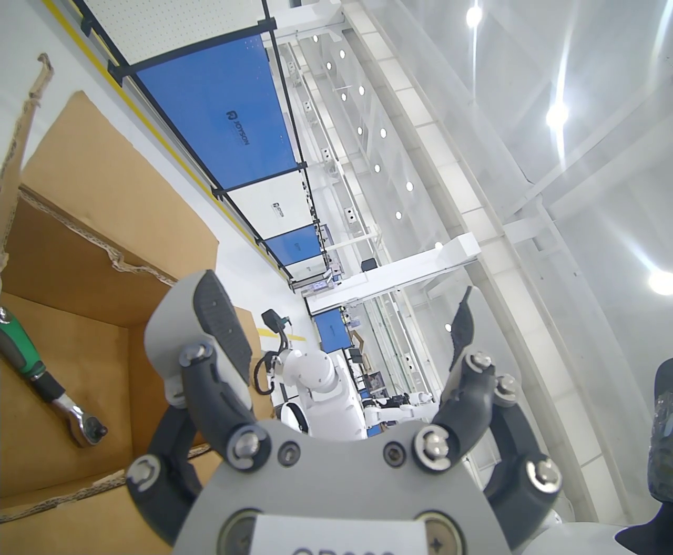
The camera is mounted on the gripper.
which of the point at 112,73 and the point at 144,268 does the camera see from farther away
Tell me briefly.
I'd go with the point at 112,73.
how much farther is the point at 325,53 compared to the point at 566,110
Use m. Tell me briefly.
4.25 metres more distance.
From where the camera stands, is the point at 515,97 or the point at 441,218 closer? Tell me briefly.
The point at 515,97, by the look of it.
